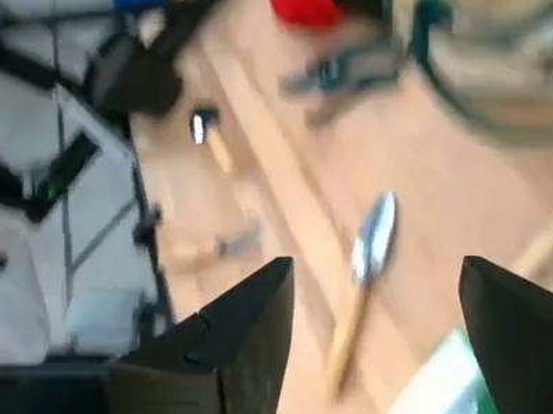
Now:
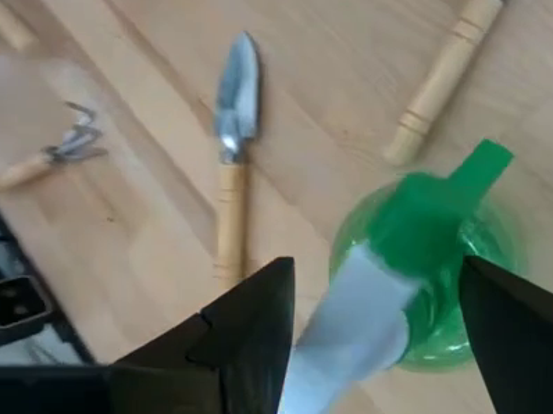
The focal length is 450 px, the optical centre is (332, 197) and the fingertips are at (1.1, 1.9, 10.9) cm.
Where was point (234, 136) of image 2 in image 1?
[363, 263]
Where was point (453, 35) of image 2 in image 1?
[545, 230]
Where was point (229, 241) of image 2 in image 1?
[341, 348]
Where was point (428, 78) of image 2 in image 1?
[521, 256]
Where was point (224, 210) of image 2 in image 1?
[343, 322]
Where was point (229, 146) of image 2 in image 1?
[358, 270]
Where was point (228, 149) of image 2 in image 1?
[356, 271]
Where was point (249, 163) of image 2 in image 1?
[371, 288]
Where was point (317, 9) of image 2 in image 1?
[448, 187]
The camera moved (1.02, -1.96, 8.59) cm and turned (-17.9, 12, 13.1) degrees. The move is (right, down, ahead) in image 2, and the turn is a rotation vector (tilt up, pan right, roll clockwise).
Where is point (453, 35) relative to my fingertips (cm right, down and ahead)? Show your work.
In image 1: (545, 230)
Lens distortion: small, but the parallax is too slight for a reliable depth
Depth ≈ 21.5 cm
Right of the camera = (x − centre x) × depth / focal length = (453 − 332) × 21.5 / 450 = 5.8 cm
Down from the camera = (y − centre y) × depth / focal length = (35 − 197) × 21.5 / 450 = -7.7 cm
From the fingertips = (right, down, depth) − fingertips = (5.8, -7.7, 21.5) − (1.1, 1.9, 10.9) = (4.7, -9.6, 10.6) cm
Between the fingers? no
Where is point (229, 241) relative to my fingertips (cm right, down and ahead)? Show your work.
In image 1: (341, 348)
Lens distortion: small
Without the rotation = (341, 348) rotated by (17.9, -12, -13.1) degrees = (265, 209)
Disparity in x = 265 − 229 = 36 px
Pixels from centre = 265 − 332 = -67 px
Depth = (focal length × move right − pixels from centre × move ahead) / disparity = (450 × 1.02 − (-67) × 8.59) / 36 = (459 − (-575.53)) / 36 = 1034.53 / 36 = 28.7 cm
Right of the camera = (x − centre x) × depth / focal length = (229 − 332) × 28.7 / 450 = -6.6 cm
Down from the camera = (y − centre y) × depth / focal length = (241 − 197) × 28.7 / 450 = 2.8 cm
From the fingertips = (right, down, depth) − fingertips = (-6.6, 2.8, 28.7) − (1.1, 1.9, 10.9) = (-7.7, 0.9, 17.8) cm
Between the fingers? no
